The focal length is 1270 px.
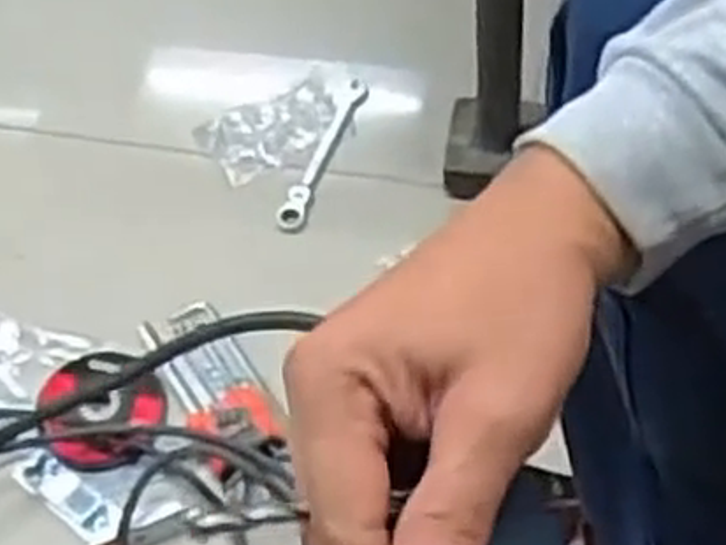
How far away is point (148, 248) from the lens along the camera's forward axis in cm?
94.9

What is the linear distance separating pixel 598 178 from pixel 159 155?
0.700 metres

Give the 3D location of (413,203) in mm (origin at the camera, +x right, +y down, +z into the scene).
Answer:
(40, -54, 986)

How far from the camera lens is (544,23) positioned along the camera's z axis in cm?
107.4

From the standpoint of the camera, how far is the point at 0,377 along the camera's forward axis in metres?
0.907

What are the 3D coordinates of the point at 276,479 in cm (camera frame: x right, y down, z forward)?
(-5.7, 13.7, 84.6)

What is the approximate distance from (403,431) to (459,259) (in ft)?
0.163

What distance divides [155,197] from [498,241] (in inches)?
26.20

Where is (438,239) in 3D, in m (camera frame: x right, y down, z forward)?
(0.021, -0.009, 0.355)

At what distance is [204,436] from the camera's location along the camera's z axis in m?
0.858

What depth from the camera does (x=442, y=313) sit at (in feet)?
1.110

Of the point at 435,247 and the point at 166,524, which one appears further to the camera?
the point at 166,524

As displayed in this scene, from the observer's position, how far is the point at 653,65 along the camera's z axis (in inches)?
14.15

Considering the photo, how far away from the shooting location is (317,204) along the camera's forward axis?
0.980 metres

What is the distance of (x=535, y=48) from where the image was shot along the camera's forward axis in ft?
3.615

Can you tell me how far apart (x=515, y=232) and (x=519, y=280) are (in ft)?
0.051

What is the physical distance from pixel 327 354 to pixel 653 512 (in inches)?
12.82

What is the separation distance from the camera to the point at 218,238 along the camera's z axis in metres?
0.960

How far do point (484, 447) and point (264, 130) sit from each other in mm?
741

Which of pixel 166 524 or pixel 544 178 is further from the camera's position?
pixel 166 524
